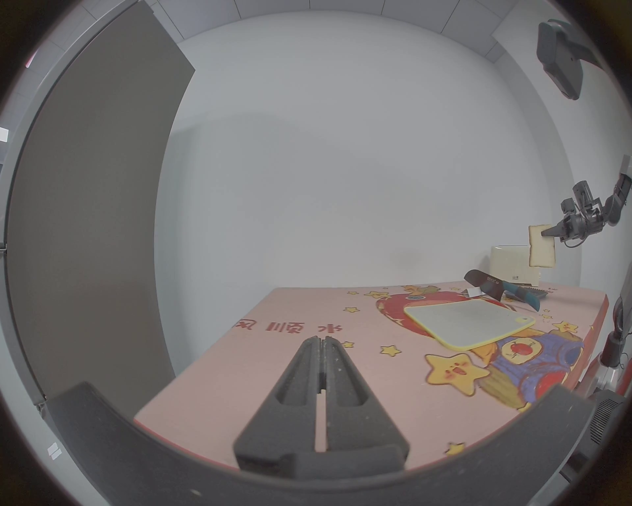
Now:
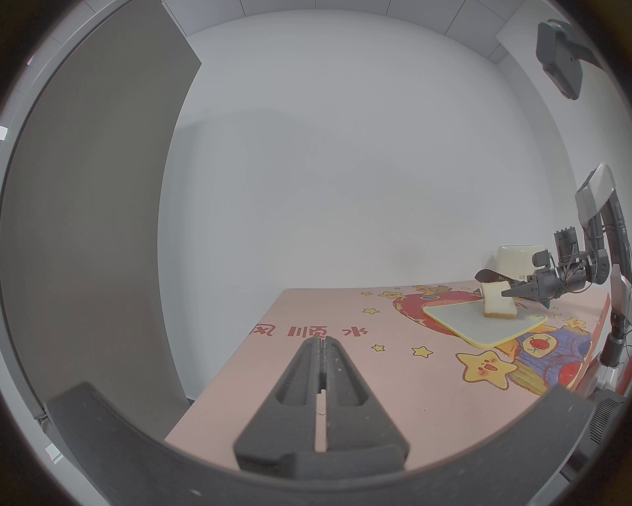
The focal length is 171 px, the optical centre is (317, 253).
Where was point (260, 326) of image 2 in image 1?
[243, 321]
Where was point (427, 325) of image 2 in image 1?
[404, 325]
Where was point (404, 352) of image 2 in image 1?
[372, 350]
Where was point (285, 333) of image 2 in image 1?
[264, 328]
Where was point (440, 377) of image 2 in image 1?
[401, 377]
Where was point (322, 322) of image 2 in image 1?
[300, 318]
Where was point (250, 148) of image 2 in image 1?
[243, 151]
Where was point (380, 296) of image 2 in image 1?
[365, 296]
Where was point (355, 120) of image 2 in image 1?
[345, 121]
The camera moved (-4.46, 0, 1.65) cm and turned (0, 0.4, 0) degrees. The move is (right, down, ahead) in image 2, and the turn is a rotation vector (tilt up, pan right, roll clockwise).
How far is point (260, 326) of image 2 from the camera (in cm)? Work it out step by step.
Match in image 1: (243, 321)
Lens distortion: too large to triangulate
Depth ≈ 29.6 cm
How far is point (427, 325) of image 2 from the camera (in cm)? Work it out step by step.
Match in image 1: (404, 325)
Lens distortion: too large to triangulate
Depth ≈ 27.5 cm
